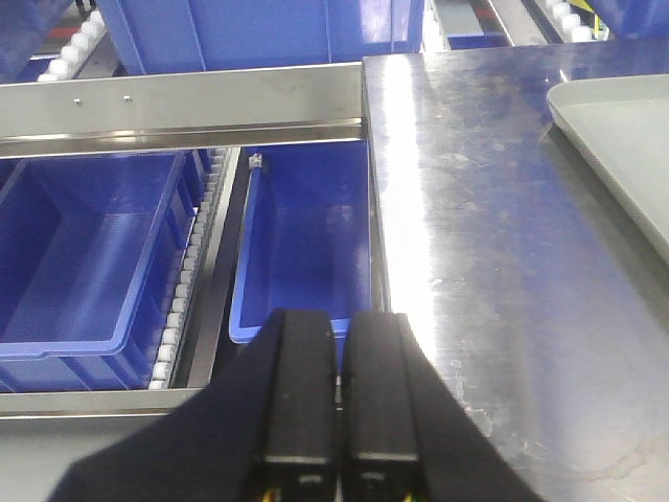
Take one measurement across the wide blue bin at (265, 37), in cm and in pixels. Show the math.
Actual size ≈ 31.3 cm
Opposite edges: (112, 37), (421, 37)
Size in pixels = 421 - 112 = 309 px
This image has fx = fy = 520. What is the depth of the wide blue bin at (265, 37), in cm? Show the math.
Distance = focal length * actual size / size in pixels = 520 * 31.3 / 309 = 52.7 cm
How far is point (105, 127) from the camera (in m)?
0.586
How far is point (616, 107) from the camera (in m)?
0.387
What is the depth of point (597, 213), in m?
0.298
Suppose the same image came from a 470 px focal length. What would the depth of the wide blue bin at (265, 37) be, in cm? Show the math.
Distance = focal length * actual size / size in pixels = 470 * 31.3 / 309 = 47.6 cm
